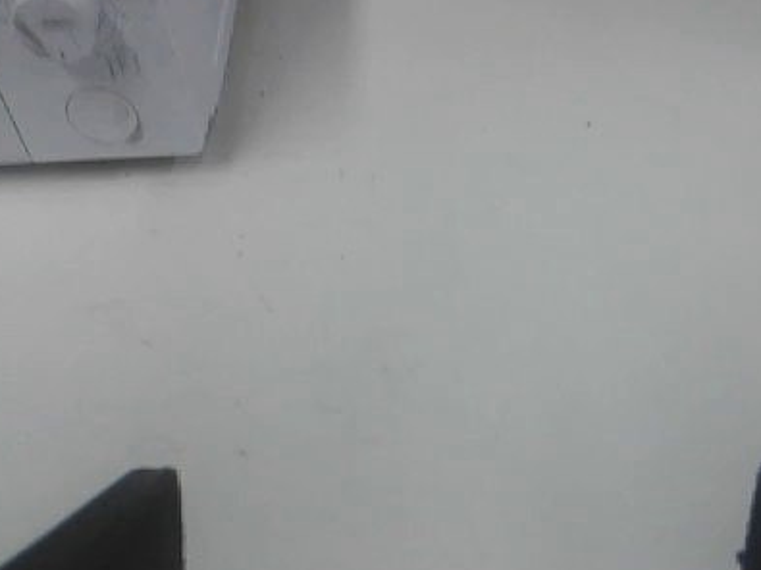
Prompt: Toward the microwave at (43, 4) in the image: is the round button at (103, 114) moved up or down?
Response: Up

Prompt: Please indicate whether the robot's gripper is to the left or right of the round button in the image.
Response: Right

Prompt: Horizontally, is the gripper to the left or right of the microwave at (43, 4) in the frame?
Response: Right

